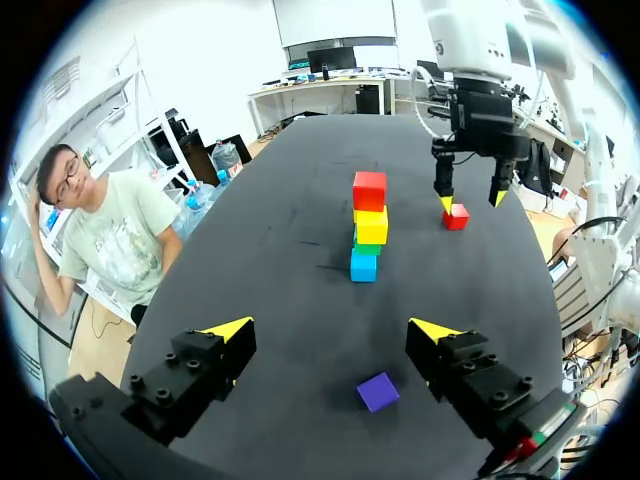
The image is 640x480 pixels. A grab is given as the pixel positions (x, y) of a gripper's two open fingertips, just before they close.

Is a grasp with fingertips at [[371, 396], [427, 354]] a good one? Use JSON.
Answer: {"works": false, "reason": "finger_hits_object"}

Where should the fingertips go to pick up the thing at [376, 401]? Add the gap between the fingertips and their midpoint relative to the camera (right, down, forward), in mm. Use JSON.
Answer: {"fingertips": [[353, 404], [398, 379]], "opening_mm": 53, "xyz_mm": [47, 147, 168]}

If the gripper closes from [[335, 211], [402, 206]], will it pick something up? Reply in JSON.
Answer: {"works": true}

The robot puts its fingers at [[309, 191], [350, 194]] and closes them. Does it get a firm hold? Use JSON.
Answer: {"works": false, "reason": "misses"}

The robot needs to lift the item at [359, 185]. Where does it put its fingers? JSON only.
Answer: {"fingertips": [[343, 209], [396, 210]]}

